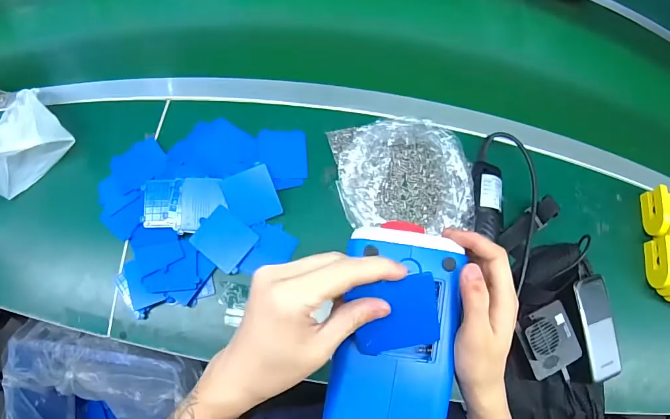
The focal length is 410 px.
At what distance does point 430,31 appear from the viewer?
730 mm

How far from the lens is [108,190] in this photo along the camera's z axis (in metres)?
0.494

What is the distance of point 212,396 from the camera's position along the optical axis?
0.778 ft

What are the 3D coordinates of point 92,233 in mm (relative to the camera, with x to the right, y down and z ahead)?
(-325, 20, 481)

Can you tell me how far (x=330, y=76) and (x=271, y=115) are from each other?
29.2 cm

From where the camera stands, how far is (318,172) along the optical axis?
51.0cm

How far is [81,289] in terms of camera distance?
460mm

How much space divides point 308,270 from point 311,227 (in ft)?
0.834

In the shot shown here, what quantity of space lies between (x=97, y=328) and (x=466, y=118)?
0.543m

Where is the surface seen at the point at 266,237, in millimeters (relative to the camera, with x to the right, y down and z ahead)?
(-81, 33, 480)

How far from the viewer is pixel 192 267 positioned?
1.513ft

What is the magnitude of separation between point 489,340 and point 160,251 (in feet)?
1.245

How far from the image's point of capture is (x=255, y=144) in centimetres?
51.5

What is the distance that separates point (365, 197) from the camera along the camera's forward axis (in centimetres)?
47.8

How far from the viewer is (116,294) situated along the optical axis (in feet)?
1.500

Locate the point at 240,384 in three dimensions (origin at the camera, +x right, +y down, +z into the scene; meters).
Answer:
(-0.058, 0.105, 0.228)

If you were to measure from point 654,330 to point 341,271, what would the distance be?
1.733 ft

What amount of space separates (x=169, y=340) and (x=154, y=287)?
6.8 centimetres
